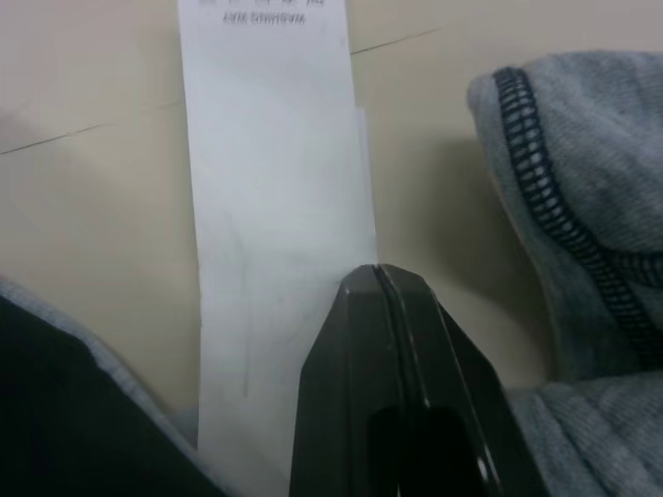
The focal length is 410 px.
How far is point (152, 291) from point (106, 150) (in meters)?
0.046

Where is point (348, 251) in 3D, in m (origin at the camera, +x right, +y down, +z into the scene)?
(0.004, 0.000, 0.099)

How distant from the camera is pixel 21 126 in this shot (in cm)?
12.5

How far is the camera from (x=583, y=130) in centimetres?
7.6

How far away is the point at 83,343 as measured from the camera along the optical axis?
0.310 ft

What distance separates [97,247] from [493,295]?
10.2 centimetres

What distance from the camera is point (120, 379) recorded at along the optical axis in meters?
0.091

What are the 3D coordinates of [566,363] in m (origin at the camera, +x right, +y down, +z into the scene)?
(0.055, 0.027, 0.095)

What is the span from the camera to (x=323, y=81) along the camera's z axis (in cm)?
10.8

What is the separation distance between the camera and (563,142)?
77 millimetres

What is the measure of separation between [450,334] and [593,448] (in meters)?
0.028

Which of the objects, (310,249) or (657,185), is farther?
(310,249)

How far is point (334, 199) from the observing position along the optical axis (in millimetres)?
101

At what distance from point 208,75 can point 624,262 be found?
0.345 feet

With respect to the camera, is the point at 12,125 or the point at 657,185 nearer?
the point at 657,185

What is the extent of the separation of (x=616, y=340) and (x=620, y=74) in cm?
5.5

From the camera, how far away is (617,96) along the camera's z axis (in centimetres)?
8.0

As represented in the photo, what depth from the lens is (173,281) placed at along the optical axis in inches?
3.91

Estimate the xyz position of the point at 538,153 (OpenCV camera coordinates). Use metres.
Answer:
(0.040, -0.019, 0.079)

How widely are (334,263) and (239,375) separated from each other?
0.108 ft
